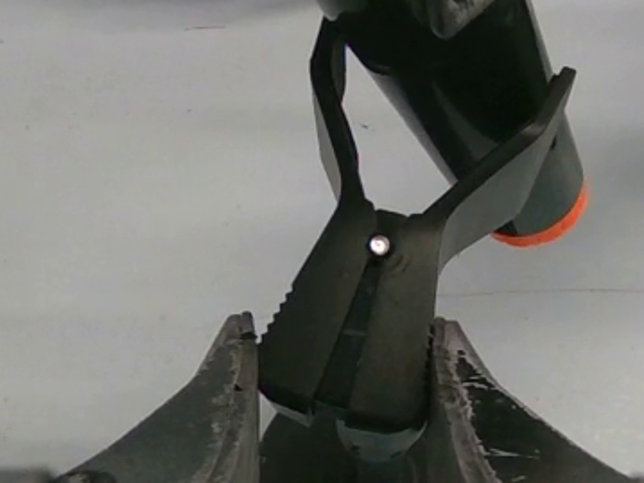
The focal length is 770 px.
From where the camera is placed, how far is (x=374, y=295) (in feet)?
0.432

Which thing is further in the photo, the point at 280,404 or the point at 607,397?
the point at 607,397

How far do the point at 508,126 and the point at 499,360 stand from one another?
0.737ft

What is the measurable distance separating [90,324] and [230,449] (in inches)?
13.11

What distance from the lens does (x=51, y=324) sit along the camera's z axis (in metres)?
0.403

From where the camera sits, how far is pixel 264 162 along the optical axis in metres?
0.433

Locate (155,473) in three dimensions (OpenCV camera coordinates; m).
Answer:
(-0.016, 0.023, 0.078)

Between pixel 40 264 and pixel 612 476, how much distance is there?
391mm

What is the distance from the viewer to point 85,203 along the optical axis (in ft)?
1.436

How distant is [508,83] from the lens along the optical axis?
144mm

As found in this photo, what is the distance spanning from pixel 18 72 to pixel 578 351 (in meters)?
0.377

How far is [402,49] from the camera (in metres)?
0.131

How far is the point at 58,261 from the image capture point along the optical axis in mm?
422

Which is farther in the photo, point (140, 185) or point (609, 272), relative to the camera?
point (140, 185)

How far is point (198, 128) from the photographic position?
17.84 inches

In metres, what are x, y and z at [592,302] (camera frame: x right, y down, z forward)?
(0.130, 0.029, 0.364)

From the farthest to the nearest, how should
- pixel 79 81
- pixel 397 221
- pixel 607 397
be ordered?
1. pixel 79 81
2. pixel 607 397
3. pixel 397 221

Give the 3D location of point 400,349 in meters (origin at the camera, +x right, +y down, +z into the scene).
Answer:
(0.013, 0.018, 0.127)

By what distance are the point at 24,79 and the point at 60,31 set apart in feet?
0.138

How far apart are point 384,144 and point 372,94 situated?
0.122ft

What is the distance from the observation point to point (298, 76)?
46.2 centimetres

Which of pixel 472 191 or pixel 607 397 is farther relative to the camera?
pixel 607 397

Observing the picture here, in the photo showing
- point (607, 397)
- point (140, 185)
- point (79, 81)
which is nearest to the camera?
point (607, 397)
